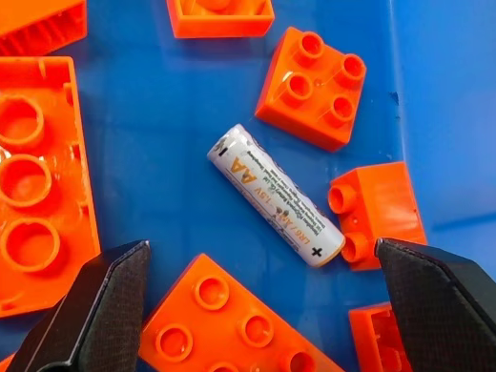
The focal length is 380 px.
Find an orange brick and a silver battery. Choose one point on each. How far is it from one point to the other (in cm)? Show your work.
Orange brick: pixel (212, 338), depth ~ 9.6 cm
Silver battery: pixel (237, 155), depth ~ 10.8 cm
Difference across the image ~ 5.0 cm
Depth difference = 10.8 - 9.6 = 1.2 cm
Straight-line distance = sqrt(difference across the image**2 + depth difference**2) = sqrt(5.0**2 + 1.2**2) = 5.1 cm
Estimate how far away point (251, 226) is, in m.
0.119
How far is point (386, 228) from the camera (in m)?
0.111
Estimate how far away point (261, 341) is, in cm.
9.7
